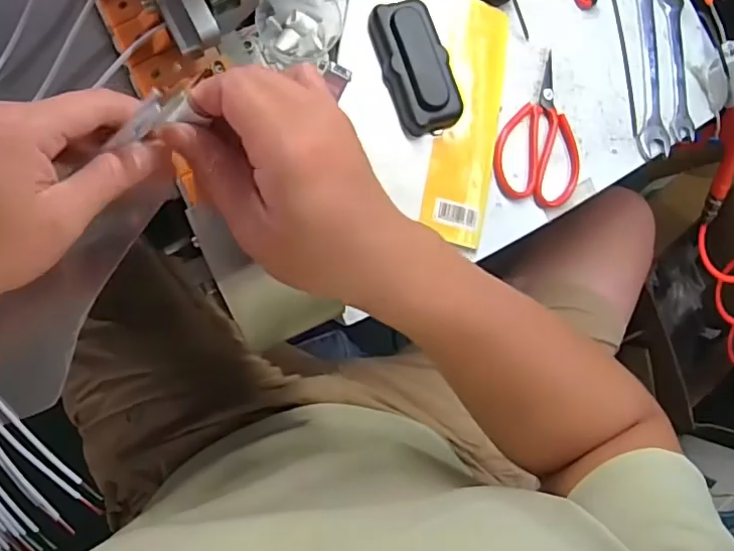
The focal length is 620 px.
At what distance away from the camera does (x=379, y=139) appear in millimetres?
487

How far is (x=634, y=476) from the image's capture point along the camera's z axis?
0.308 metres

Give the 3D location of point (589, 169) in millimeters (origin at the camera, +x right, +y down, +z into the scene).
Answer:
(201, -84, 518)

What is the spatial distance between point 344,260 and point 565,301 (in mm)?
441

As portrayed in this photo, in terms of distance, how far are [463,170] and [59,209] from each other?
33.6 cm

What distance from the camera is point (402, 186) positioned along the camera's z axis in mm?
486

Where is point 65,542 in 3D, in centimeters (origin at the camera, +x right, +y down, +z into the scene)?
(-17.6, 17.7, 33.5)

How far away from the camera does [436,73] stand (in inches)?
18.21

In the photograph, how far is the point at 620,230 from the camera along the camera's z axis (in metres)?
0.649

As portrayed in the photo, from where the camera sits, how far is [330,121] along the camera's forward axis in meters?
0.266

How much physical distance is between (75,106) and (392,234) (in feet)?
0.486

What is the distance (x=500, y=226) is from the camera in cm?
50.2

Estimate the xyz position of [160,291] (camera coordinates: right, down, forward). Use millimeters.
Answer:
(-190, 16, 552)

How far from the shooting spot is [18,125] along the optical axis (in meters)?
0.215

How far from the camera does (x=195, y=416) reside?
19.98 inches
